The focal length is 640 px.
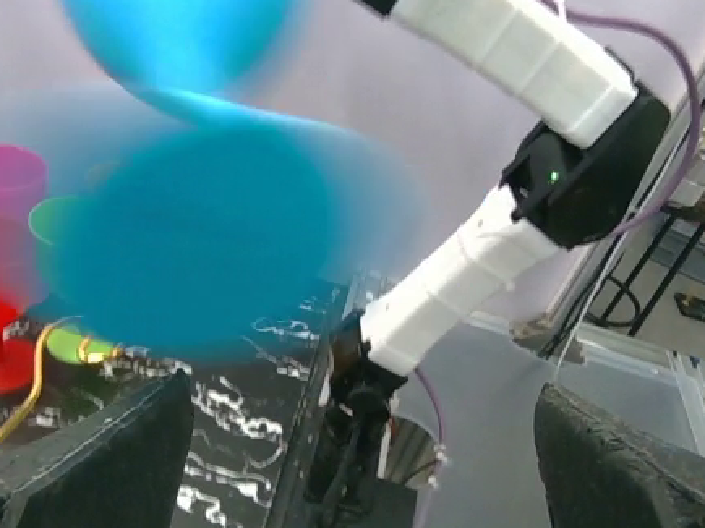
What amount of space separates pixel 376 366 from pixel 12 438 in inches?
14.19

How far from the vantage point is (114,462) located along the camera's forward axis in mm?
104

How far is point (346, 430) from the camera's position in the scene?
0.649 metres

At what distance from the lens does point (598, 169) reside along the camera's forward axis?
17.77 inches

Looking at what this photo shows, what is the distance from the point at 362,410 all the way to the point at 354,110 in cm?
36.7

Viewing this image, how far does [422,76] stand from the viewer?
2.437ft

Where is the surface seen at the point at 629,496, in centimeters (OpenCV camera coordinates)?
(4.1, 3.4, 9.0)

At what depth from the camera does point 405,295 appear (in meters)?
0.575

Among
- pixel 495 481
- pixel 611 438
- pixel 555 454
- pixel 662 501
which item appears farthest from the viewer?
pixel 495 481

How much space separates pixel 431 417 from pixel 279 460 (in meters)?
0.199

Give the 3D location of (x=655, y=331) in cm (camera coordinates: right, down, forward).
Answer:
(116.3, 25.8, 238.7)

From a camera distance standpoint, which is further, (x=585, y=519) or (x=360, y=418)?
(x=360, y=418)

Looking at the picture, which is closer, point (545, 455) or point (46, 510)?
point (46, 510)

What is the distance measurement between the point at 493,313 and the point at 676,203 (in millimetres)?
286

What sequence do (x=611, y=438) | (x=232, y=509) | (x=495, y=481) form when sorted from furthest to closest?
(x=495, y=481), (x=232, y=509), (x=611, y=438)

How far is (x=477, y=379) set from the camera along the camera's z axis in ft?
2.682

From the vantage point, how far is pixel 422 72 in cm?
73.9

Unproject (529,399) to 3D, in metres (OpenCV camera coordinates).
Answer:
(0.231, 0.177, 0.813)

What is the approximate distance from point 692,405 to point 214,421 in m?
0.668

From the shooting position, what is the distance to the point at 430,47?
72.1 centimetres

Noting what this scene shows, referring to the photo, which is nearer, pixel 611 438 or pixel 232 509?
pixel 611 438

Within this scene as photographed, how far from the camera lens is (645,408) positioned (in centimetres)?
84.8

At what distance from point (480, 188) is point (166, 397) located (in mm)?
727
